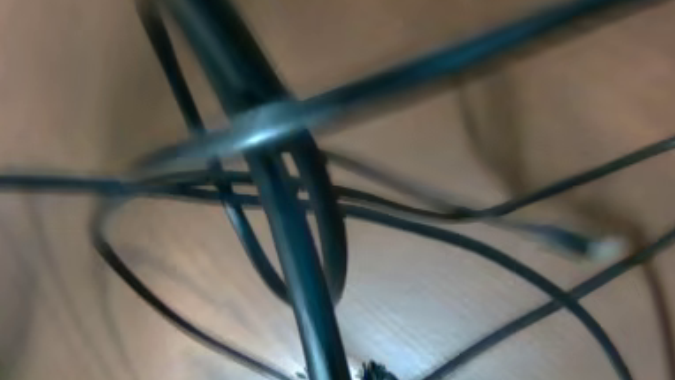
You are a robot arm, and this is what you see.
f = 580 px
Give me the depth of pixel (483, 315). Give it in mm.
Maybe 258 mm.
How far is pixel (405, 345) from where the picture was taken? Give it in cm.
Roughly 26.9 cm.
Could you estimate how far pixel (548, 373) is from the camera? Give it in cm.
24.1 cm from the camera.
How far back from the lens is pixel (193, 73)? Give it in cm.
35.8 cm, roughly.
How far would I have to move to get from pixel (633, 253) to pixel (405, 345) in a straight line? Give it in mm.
That's roughly 108 mm.
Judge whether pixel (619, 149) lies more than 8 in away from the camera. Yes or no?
Yes.
